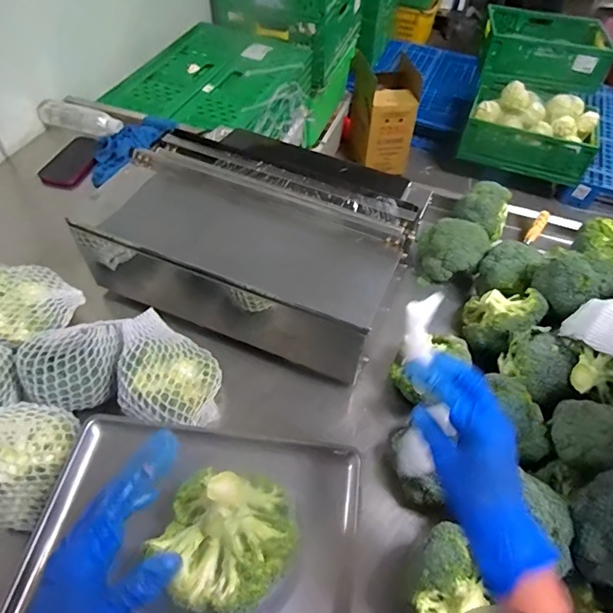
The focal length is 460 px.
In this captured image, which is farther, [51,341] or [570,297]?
[570,297]

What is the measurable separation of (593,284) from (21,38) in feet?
4.062

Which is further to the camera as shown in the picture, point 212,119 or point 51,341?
point 212,119

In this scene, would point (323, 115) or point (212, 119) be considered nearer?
point (212, 119)

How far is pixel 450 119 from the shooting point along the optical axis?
2.607 metres

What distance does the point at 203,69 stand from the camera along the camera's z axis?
4.672ft

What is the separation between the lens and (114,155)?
105.8 cm

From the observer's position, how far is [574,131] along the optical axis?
2080mm

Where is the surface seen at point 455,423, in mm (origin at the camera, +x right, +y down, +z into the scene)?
(119, 93, 357)

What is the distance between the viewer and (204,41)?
156.5 cm

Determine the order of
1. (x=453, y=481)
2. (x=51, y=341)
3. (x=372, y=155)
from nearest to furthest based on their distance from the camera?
(x=453, y=481)
(x=51, y=341)
(x=372, y=155)

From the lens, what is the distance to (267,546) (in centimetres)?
41.4

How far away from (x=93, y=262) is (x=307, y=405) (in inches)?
18.14

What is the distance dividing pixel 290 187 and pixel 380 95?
1600 mm

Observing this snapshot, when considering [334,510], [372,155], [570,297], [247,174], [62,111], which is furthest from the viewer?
[372,155]

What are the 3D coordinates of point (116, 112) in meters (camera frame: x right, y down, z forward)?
(-0.475, -0.484, 1.197)

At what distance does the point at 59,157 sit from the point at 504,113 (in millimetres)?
1960

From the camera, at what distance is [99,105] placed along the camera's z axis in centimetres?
118.0

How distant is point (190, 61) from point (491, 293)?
1.213 metres

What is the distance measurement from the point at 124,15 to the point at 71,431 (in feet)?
3.962

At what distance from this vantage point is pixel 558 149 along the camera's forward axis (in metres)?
2.075

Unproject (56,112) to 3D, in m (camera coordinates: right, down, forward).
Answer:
(-0.602, -0.469, 1.165)

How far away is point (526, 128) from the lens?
216.4 centimetres
